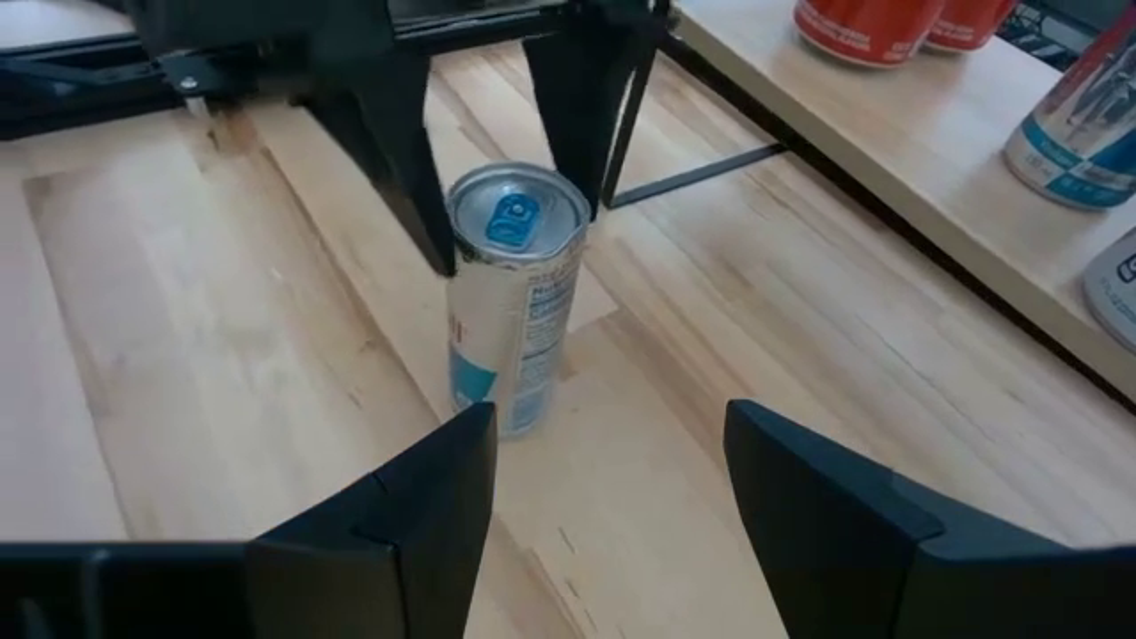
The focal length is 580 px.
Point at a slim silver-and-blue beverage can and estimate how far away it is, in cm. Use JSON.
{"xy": [515, 291], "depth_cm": 20.5}
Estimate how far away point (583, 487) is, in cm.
29.0
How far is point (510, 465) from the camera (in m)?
0.292
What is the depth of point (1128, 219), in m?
0.248
